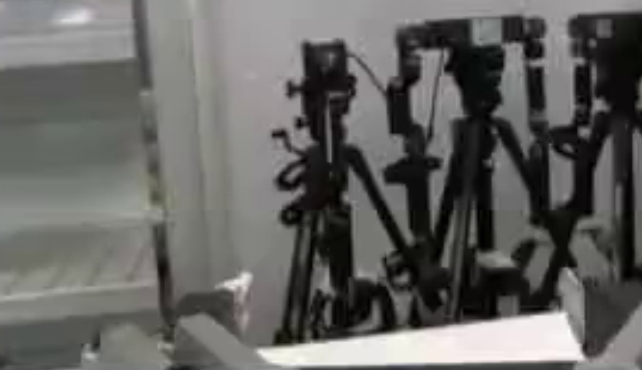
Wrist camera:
the spot at x=275, y=290 camera distance - 1.74 metres
greater camera distance (the spot at x=153, y=96, the spot at x=127, y=130) - the spot at x=127, y=130
true distance the spot at x=153, y=96 to the spot at x=638, y=199 - 0.88 metres
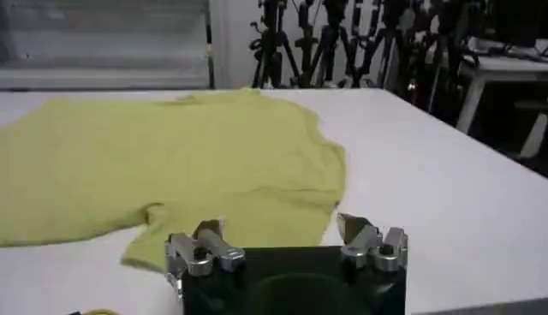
the shirt at x=172, y=163 camera distance - 0.37 metres
greater camera distance (the spot at x=500, y=86, the spot at x=110, y=215) - the spot at x=500, y=86
true distance the shirt at x=172, y=163 to the spot at x=78, y=225 - 0.13 metres
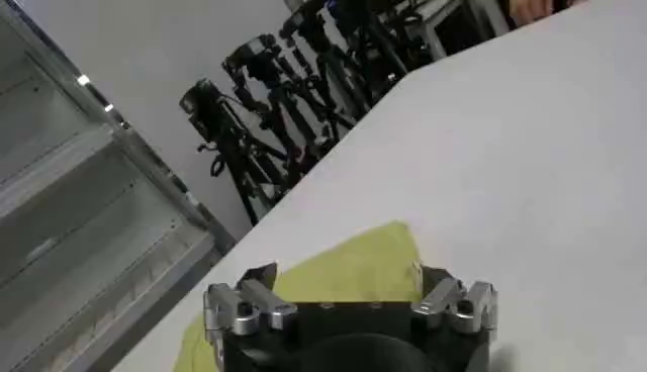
the shirt at x=349, y=268 camera distance - 0.29 metres
greater camera distance (the spot at x=269, y=20, the spot at x=157, y=83) - the spot at x=269, y=20
true distance the spot at x=269, y=20 to the shirt at x=349, y=268 - 1.64 metres
